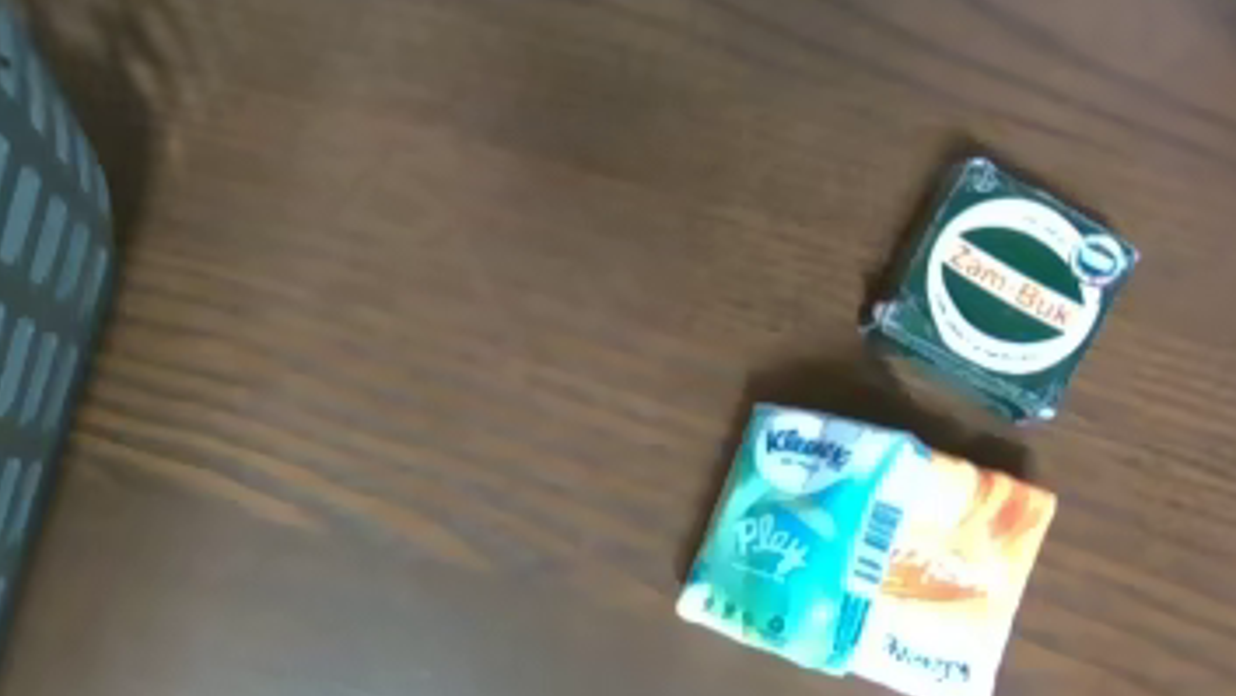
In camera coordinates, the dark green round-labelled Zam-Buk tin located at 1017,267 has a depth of 36.0 cm.
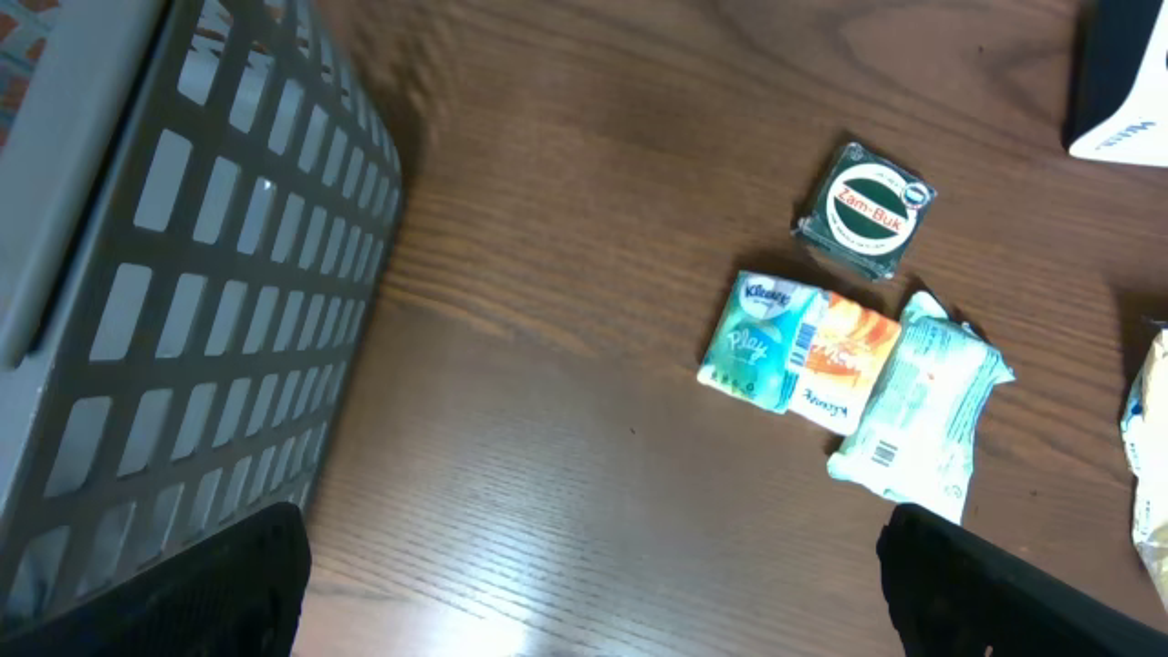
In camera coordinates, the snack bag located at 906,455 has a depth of 34.7 cm.
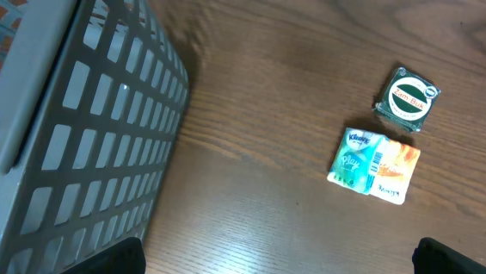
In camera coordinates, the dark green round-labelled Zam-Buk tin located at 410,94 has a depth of 36.0 cm.
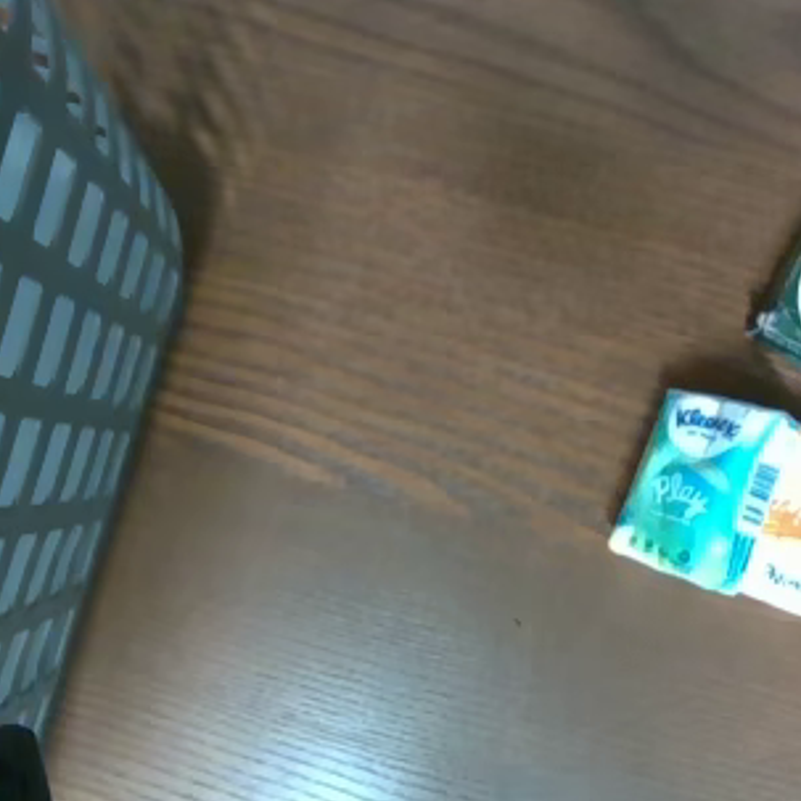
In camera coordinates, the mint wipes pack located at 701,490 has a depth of 34.1 cm.
